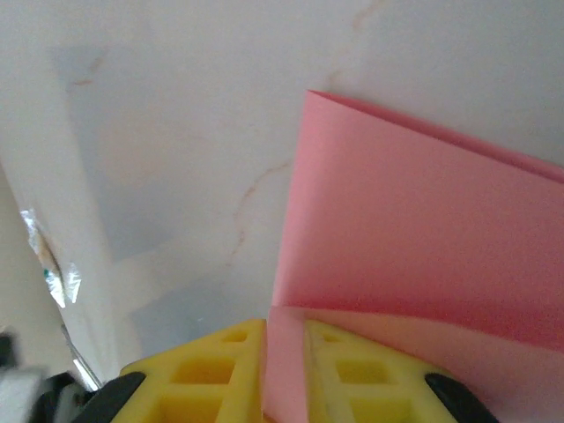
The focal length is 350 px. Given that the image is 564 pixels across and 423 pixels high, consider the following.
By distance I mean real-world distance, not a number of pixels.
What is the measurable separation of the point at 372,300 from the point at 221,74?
0.256 ft

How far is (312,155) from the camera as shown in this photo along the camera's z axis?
0.079m

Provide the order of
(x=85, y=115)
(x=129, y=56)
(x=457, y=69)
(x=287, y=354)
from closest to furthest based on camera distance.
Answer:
(x=457, y=69)
(x=287, y=354)
(x=129, y=56)
(x=85, y=115)

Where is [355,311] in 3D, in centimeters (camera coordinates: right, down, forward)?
(1.8, 2.4, 8.2)

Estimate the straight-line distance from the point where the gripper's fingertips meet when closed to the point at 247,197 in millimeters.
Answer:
46

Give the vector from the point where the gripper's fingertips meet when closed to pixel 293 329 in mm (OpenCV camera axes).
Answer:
(2, -1, 2)

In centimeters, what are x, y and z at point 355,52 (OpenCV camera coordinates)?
(1.6, -3.4, 7.3)

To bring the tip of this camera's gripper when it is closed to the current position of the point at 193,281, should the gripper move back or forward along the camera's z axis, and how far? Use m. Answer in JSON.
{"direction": "forward", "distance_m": 0.075}

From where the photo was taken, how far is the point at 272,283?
0.403ft

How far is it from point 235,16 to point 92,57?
11.0 centimetres

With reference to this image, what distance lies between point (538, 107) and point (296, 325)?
0.073m

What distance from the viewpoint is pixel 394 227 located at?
0.069 meters

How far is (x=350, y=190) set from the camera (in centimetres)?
7.3

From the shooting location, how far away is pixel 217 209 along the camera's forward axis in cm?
13.2

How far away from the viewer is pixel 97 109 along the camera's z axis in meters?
0.183

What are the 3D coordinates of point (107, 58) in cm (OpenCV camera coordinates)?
(-7.8, -6.9, 15.5)

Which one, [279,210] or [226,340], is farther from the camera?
[279,210]

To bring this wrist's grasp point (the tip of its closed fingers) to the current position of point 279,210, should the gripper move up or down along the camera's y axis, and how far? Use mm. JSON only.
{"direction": "up", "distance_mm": 34}

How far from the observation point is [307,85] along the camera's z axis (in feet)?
0.277

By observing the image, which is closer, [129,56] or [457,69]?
[457,69]

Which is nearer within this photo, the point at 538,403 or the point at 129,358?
the point at 538,403

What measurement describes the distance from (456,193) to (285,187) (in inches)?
2.03

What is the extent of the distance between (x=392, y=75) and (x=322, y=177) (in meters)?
0.025

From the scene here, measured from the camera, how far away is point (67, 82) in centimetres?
20.2

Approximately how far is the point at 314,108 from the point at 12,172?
53.5cm

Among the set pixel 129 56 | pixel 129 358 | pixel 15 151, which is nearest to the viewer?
pixel 129 56

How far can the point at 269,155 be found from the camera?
10.2 cm
